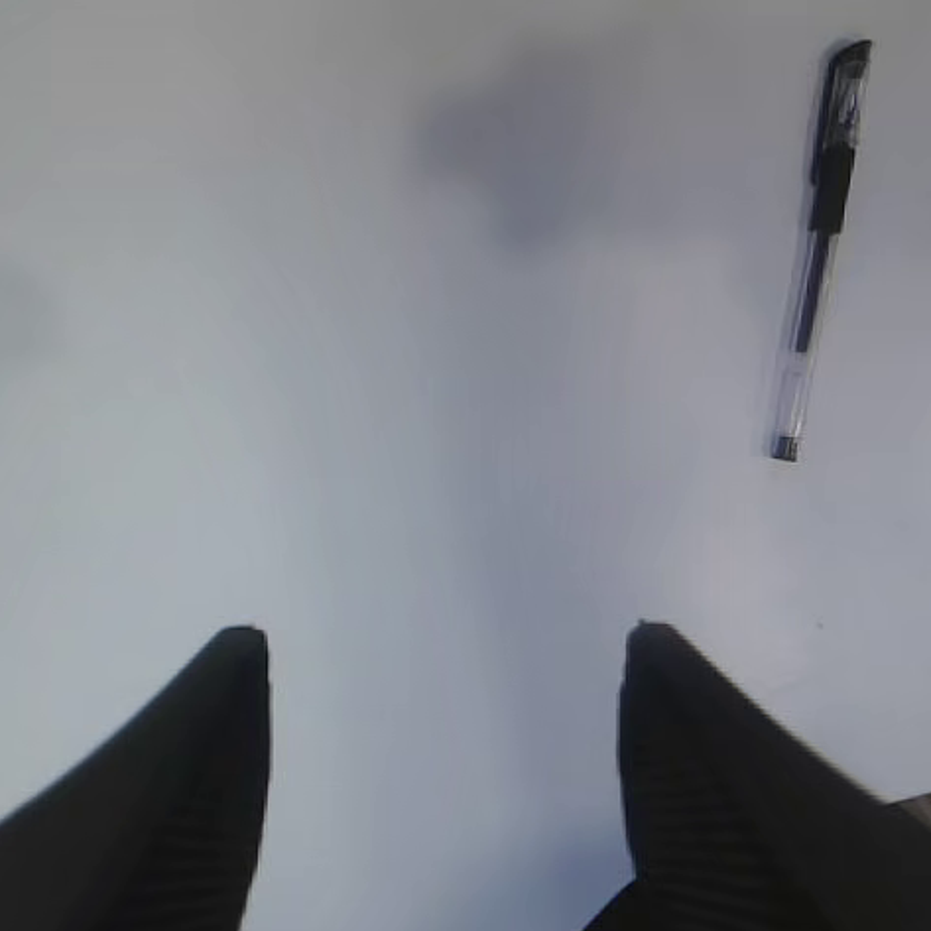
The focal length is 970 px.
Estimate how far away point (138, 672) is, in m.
0.33
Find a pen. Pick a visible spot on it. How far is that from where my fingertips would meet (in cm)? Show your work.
Where the fingertips would meet: at (447, 695), depth ≈ 12.0 cm
Pen: at (847, 69), depth ≈ 34.6 cm
Forward = object depth - fingertip depth = 34.6 - 12.0 = 22.6 cm
Right of the fingertips ≈ 14.6 cm
Down from the fingertips ≈ -16.3 cm
Distance = √(forward² + right² + down²) = √(22.6² + 14.6² + (-16.3)²) = 31.5 cm
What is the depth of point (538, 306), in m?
0.34
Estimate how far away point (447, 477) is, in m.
0.34
